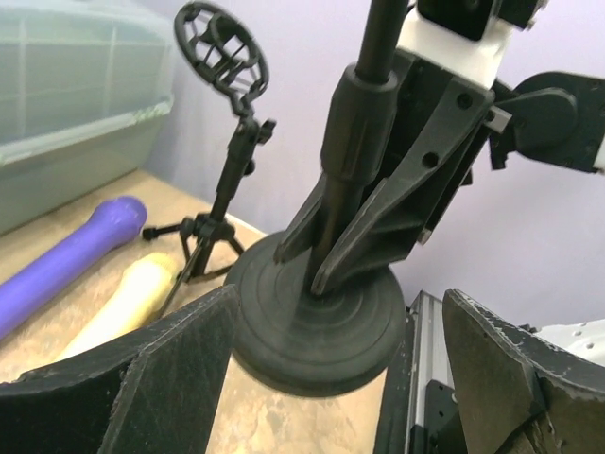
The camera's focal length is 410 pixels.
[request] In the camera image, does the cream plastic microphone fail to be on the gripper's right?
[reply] yes
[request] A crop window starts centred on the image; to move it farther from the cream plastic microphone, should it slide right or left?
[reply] right
